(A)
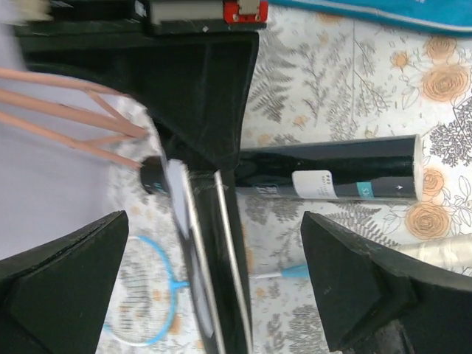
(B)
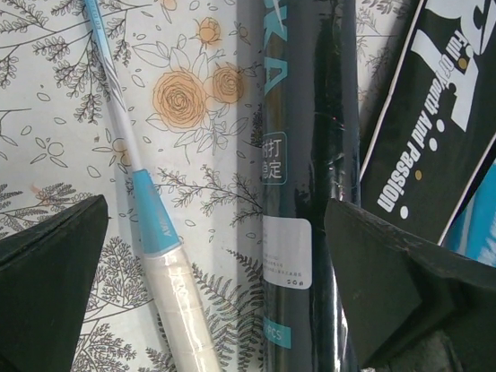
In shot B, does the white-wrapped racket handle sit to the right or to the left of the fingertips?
left

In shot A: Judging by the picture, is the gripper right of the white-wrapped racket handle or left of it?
left

